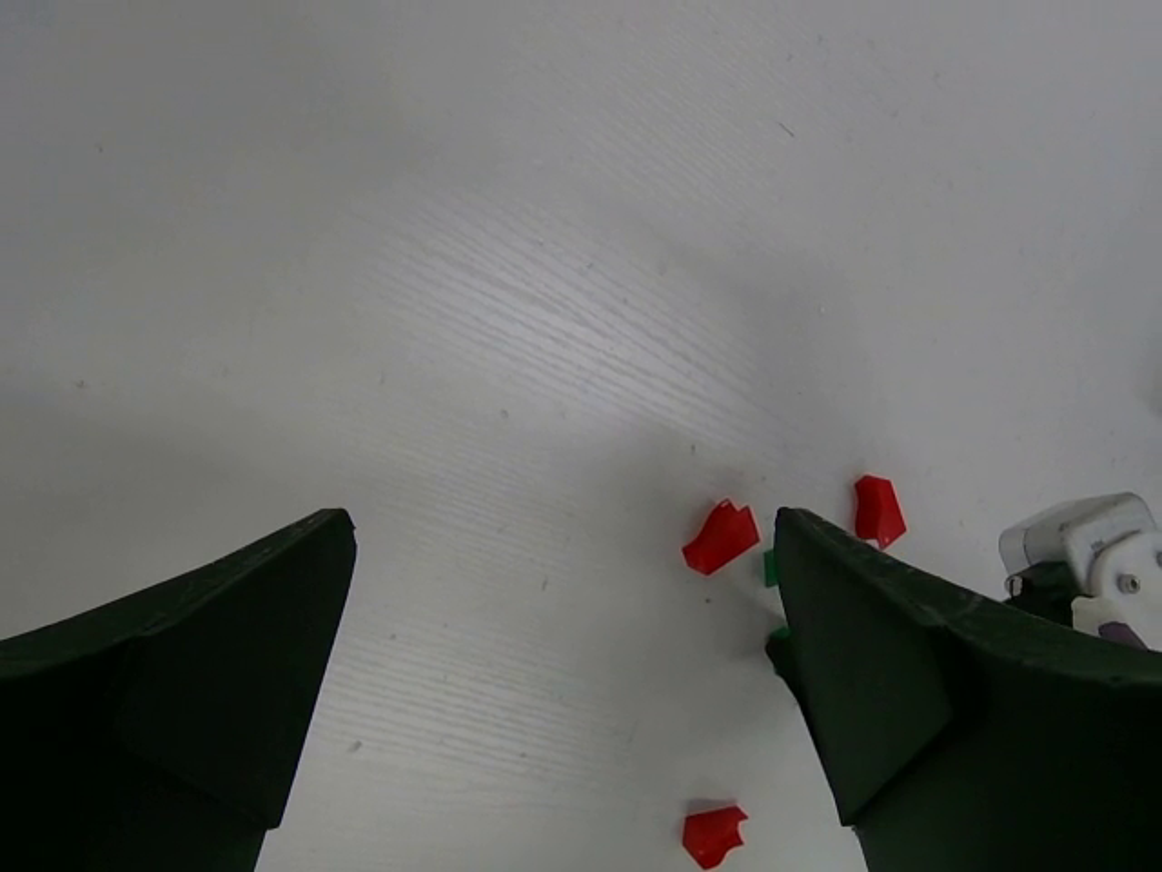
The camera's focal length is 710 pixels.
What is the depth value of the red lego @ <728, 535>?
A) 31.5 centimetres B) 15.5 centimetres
A)

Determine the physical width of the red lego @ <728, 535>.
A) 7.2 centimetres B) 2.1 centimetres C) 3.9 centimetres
B)

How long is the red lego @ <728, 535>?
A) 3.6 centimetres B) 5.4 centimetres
A)

